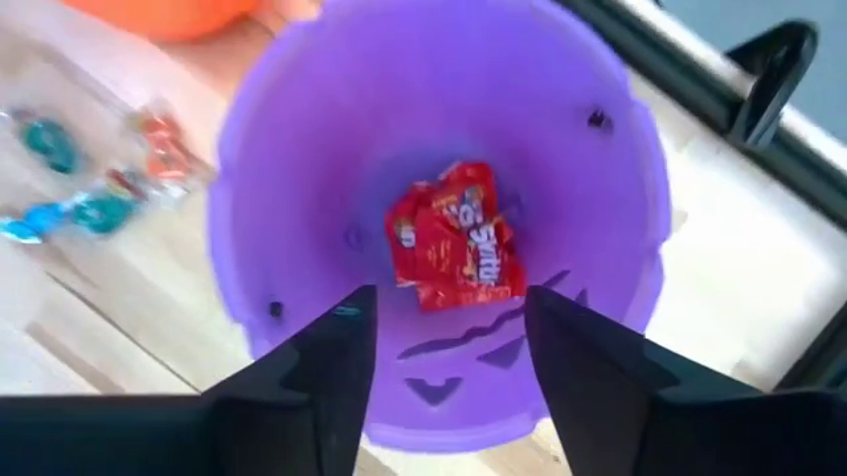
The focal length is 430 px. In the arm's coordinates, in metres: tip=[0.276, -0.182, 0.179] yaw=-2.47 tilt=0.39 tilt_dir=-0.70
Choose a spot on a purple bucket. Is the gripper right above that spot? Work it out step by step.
Purple bucket: at (395, 87)
Where the gripper would land: (459, 270)
Gap right in the image ≈ -0.035 m
Gap up in the image ≈ 0.098 m
Image right, in the arm's axes = (cos(yaw), sin(yaw)) = (cos(-2.47), sin(-2.47)) = (-0.783, -0.622)
Image up, in the arm's axes = (-sin(yaw), cos(yaw)) = (0.622, -0.783)
Move = gap right * image right + gap up * image up = -0.035 * (-0.783, -0.622) + 0.098 * (0.622, -0.783) = (0.088, -0.055) m
New position = tip + move = (0.276, -0.182) + (0.088, -0.055) = (0.364, -0.237) m
Distance to move = sqrt(0.088^2 + (-0.055)^2) = 0.104 m
Lined up (within 0.02 m)? 0.104 >= 0.02, so no
